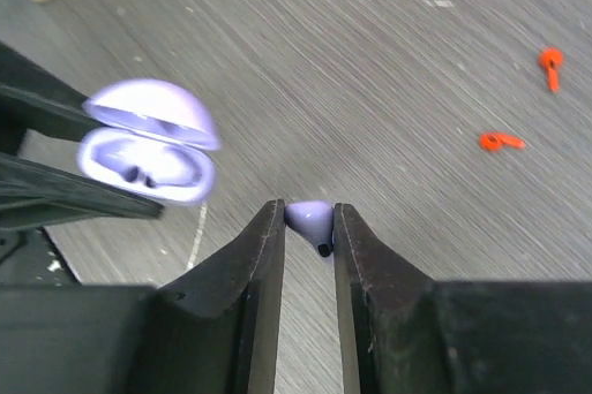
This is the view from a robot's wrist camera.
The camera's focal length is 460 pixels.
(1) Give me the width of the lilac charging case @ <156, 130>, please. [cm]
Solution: That'd be about 4.5 centimetres.
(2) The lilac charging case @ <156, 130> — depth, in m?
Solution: The lilac charging case @ <156, 130> sits about 0.163 metres away.
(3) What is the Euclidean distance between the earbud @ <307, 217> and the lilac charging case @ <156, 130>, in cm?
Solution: Around 6.7 centimetres.
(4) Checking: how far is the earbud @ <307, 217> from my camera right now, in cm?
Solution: It's 13.7 centimetres away.
